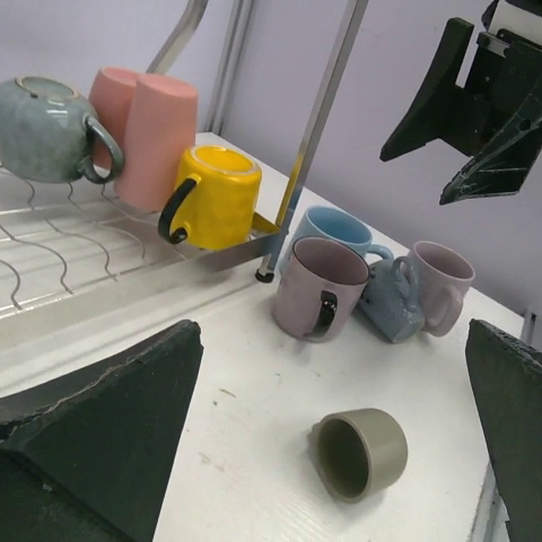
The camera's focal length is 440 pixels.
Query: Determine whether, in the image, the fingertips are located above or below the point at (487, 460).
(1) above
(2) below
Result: 1
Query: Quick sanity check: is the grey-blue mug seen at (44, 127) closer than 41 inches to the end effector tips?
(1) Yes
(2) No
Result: 1
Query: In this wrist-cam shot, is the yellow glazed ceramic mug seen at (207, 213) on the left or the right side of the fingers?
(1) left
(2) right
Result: 1
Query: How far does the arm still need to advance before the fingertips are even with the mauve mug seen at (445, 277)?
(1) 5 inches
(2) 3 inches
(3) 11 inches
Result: 3
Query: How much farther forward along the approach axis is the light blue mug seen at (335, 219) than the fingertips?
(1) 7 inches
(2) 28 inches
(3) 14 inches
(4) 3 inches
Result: 3
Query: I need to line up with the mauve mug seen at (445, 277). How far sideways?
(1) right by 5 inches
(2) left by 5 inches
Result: 1
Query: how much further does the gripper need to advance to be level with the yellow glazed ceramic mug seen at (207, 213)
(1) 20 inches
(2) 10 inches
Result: 2
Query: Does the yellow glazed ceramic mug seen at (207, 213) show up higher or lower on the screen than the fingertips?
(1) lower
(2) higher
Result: 2
